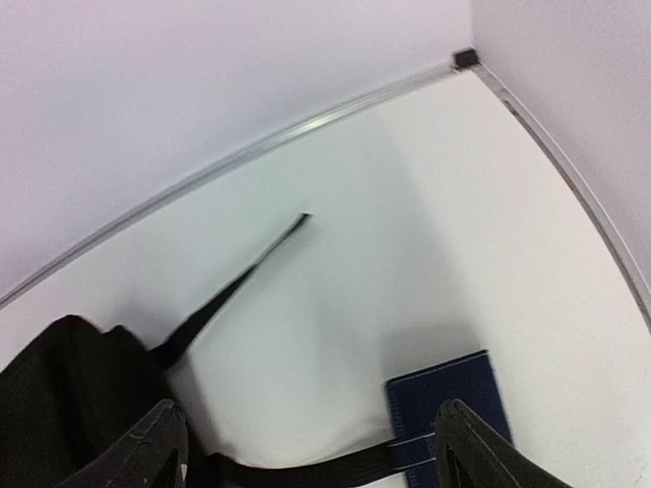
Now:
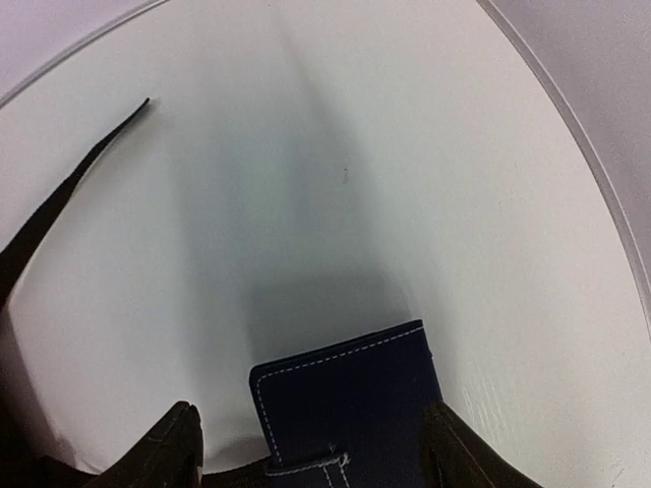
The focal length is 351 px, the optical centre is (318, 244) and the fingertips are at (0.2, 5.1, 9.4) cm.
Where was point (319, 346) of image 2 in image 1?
[424, 367]
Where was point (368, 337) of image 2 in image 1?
[454, 360]
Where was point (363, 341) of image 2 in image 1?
[450, 363]
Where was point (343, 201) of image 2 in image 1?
[439, 277]
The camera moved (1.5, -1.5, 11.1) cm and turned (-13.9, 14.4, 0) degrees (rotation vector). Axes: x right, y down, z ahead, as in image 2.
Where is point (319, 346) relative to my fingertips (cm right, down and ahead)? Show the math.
Same point in image 1: (424, 367)
Lens distortion: too large to triangulate
Estimated depth ≈ 15.1 cm
Right of the camera = (x − centre x) × depth ÷ focal length = (319 − 318) × 15.1 ÷ 351 = 0.0 cm
Down from the camera = (y − centre y) × depth ÷ focal length = (346 − 244) × 15.1 ÷ 351 = 4.4 cm
Offset = (right, down, depth) − fingertips = (0.0, 4.4, 15.1) − (0.2, 5.1, 9.4) = (-0.2, -0.7, 5.7) cm
Between the fingers? no
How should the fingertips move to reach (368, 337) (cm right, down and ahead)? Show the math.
Same point in image 1: (454, 360)
Lens distortion: too large to triangulate
Estimated depth ≈ 13.7 cm
Right of the camera = (x − centre x) × depth ÷ focal length = (368 − 318) × 13.7 ÷ 351 = 2.0 cm
Down from the camera = (y − centre y) × depth ÷ focal length = (337 − 244) × 13.7 ÷ 351 = 3.6 cm
Offset = (right, down, depth) − fingertips = (2.0, 3.6, 13.7) − (0.2, 5.1, 9.4) = (1.8, -1.5, 4.3) cm
Between the fingers? no
